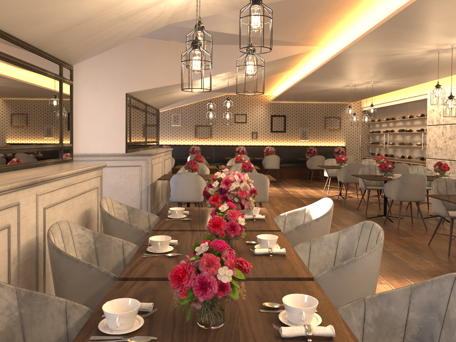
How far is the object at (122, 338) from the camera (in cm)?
124.4
